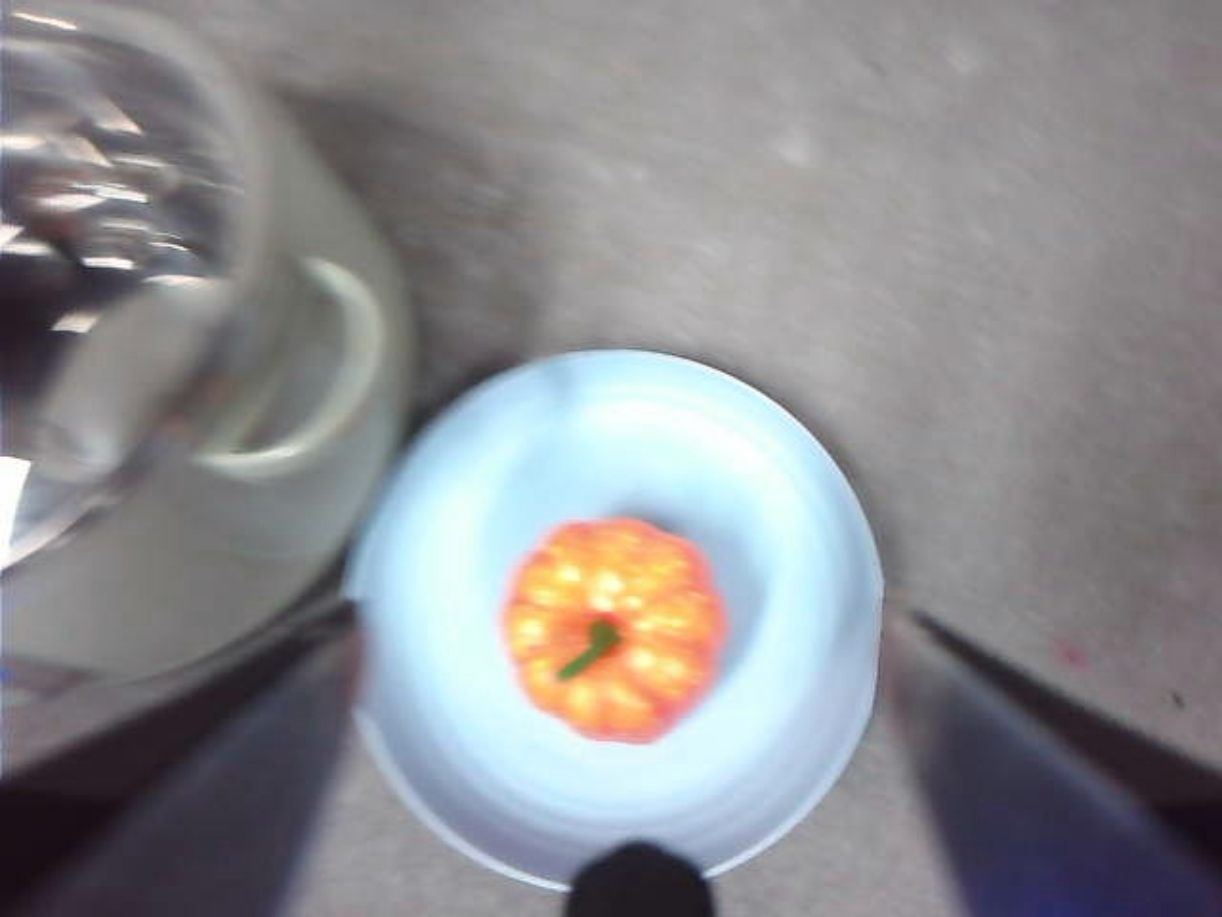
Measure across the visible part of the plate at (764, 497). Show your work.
Actual span ≈ 18.6 cm
Opposite edges: (592, 353), (636, 838)
Apparent span = √((636 - 592)² + (838 - 353)²) = 487 px
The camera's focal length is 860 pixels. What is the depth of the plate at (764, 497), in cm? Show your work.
Distance = focal length · actual span / apparent span = 860 · 18.6 / 487 = 32.8 cm
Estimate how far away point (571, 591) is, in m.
0.290
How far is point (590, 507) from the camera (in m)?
0.355
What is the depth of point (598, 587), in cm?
28.9
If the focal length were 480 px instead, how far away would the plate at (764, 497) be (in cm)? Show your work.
Distance = focal length · actual span / apparent span = 480 · 18.6 / 487 = 18.3 cm
